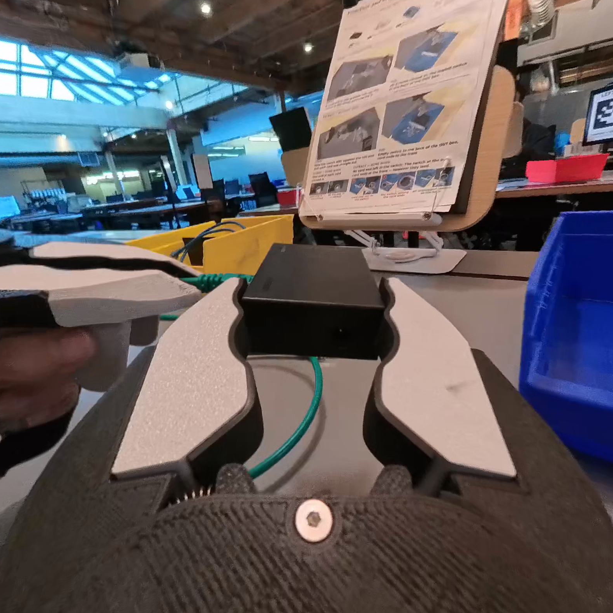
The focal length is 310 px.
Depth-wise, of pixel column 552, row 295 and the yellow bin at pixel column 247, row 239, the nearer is pixel column 552, row 295.
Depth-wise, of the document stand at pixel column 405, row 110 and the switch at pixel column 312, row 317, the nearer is the switch.
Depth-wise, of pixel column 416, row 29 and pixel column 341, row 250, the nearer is pixel column 341, row 250.
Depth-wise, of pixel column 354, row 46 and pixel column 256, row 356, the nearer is pixel column 256, row 356.
